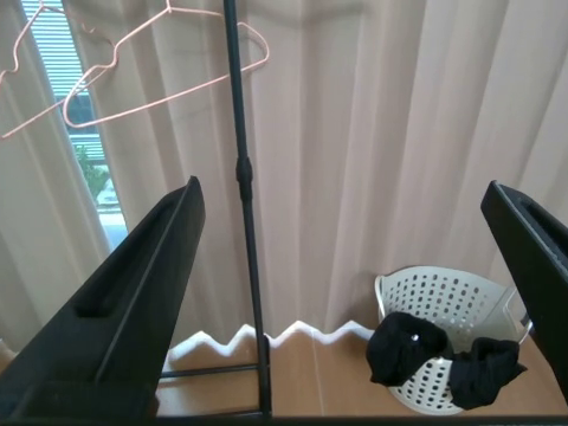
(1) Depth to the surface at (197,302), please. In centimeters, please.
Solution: Its depth is about 131.6 centimeters.
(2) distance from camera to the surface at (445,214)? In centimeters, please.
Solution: It's about 113.4 centimeters away.
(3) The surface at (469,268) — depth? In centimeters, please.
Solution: It's roughly 127.1 centimeters from the lens.
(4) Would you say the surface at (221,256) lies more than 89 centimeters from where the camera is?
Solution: yes
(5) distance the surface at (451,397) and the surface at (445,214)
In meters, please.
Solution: My estimate is 0.526 meters.
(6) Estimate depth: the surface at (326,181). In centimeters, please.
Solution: I'd say 105.7 centimeters.
